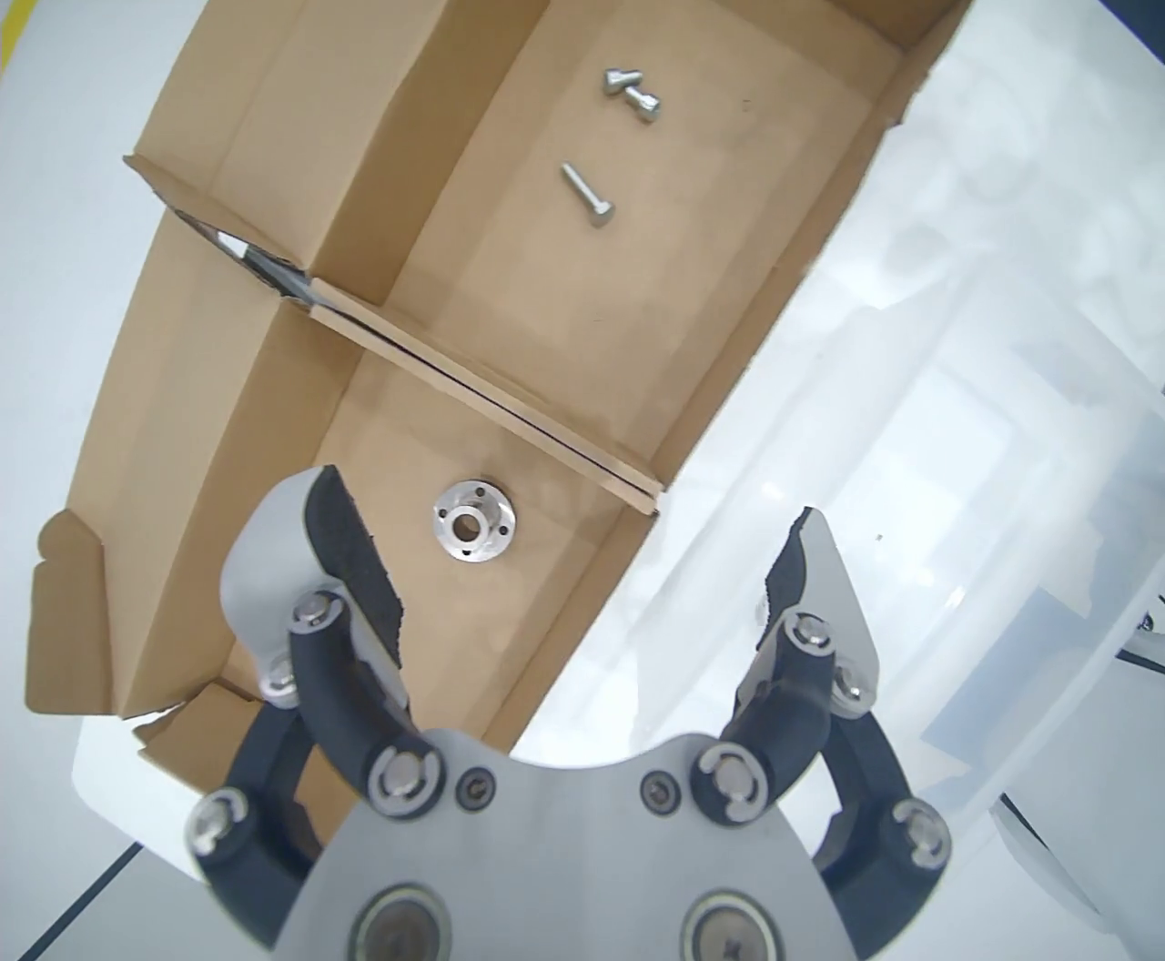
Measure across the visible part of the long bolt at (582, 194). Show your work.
True size ≈ 4.3 cm
Endpoints: (560, 172), (609, 220)
Apparent size = √((609 − 560)² + (220 − 172)²) = 69 px
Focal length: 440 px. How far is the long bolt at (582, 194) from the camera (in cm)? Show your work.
Distance from the camera = focal length × true size / apparent size = 440 × 4.3 / 69 = 27.4 cm
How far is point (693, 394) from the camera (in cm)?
27.7
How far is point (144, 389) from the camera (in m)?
0.345
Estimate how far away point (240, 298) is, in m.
0.238
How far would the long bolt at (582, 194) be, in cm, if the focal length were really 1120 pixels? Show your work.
Distance from the camera = focal length × true size / apparent size = 1120 × 4.3 / 69 = 69.8 cm
